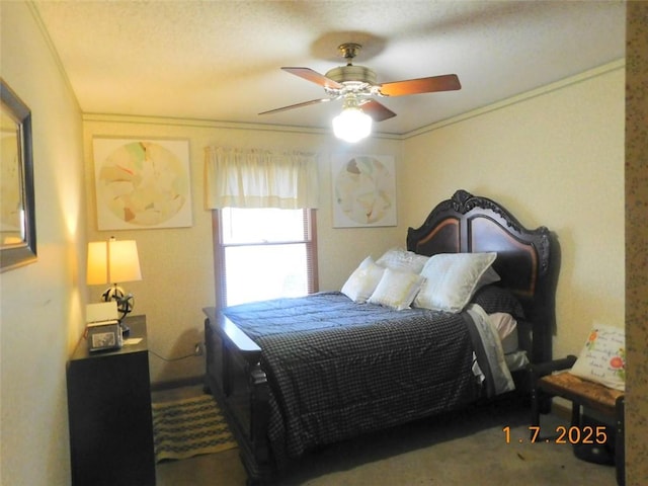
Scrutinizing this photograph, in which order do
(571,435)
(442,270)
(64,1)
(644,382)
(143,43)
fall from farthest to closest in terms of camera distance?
(442,270), (571,435), (143,43), (64,1), (644,382)

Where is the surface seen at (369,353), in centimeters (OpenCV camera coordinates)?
(27, 66, 247)

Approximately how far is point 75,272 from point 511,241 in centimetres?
310

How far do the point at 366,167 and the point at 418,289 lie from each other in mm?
1708

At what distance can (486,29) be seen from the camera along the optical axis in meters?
2.13

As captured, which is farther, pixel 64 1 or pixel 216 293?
pixel 216 293

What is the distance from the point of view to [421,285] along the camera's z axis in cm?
325

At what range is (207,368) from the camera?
3.46 m

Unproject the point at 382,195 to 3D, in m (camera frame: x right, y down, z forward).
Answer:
(0.64, -0.52, 4.54)

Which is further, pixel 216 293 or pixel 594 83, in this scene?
pixel 216 293

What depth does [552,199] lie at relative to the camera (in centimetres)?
303

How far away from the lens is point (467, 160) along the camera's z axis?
149 inches

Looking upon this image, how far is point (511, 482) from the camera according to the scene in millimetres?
2256

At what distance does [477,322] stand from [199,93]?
101 inches

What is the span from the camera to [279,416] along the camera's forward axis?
2193 mm

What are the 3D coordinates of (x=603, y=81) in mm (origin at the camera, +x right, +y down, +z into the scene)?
(1799, -1038, 2660)

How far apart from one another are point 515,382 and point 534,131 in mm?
1869

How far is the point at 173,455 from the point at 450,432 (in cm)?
180

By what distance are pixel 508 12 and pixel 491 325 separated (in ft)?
6.23

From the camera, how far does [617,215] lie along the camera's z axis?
2.61m

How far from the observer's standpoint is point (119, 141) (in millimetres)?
3547

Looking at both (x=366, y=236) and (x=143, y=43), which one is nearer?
(x=143, y=43)

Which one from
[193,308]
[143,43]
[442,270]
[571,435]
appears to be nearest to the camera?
[143,43]
